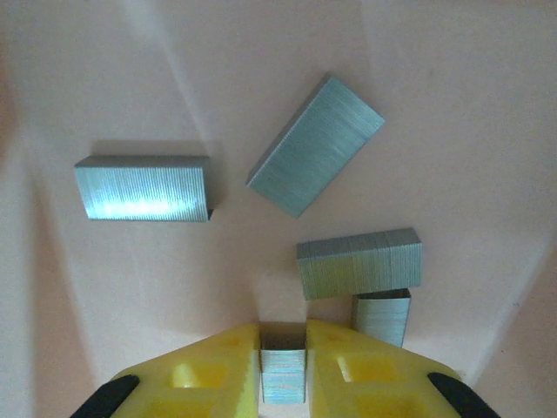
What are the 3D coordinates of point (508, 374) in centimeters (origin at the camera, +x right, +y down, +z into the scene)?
(6.6, 4.8, 9.7)

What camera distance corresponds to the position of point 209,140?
66 mm

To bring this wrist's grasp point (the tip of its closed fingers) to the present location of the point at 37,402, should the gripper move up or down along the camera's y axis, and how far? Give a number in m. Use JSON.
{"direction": "down", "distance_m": 0.029}

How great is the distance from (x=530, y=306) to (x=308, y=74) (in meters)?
0.080

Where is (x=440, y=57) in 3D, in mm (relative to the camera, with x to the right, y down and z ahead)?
(28, -26, 58)

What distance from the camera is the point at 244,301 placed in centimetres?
8.7

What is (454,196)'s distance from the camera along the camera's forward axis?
0.071m

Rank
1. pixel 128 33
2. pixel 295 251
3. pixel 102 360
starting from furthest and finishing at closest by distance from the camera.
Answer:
pixel 102 360, pixel 295 251, pixel 128 33

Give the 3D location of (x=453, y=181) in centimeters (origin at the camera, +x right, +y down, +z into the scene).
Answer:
(3.6, -0.6, 6.9)

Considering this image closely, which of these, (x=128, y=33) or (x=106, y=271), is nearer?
(x=128, y=33)

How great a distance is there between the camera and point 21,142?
0.219 feet

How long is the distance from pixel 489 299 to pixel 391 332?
0.084ft

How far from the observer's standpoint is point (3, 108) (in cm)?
6.4

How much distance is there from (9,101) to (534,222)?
11.0 centimetres

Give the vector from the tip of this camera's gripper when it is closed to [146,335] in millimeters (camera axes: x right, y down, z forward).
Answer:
(-38, 0, 0)

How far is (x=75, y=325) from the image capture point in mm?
92

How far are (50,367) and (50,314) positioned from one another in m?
0.023

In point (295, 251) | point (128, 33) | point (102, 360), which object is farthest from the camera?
point (102, 360)

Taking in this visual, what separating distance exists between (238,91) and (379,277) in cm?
4.9

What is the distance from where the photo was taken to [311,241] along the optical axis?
0.077 meters

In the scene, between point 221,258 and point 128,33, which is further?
point 221,258

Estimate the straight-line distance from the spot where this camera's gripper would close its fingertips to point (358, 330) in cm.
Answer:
2.1

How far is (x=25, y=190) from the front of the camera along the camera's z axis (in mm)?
73

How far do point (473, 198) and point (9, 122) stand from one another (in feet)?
0.311

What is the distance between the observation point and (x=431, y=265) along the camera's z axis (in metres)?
0.080

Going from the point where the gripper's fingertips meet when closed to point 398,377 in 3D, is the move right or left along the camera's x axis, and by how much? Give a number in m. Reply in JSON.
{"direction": "right", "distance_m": 0.022}
